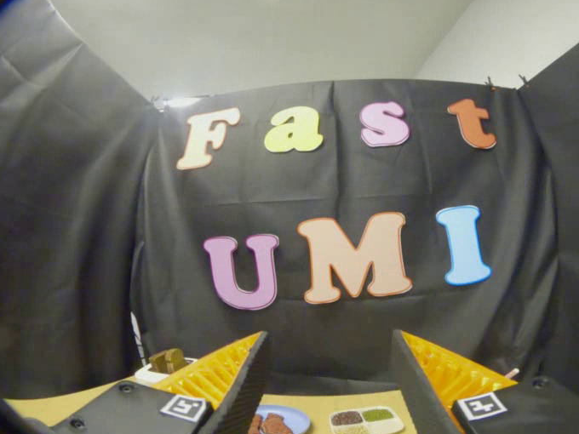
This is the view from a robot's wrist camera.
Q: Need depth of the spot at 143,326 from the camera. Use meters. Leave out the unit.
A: 1.020
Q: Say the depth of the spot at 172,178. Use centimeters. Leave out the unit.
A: 121.0
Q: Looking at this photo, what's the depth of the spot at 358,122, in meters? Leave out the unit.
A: 1.028
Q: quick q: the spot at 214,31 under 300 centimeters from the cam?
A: yes
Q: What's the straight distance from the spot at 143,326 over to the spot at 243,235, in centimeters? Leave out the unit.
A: 67.6
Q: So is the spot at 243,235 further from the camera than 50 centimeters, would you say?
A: yes
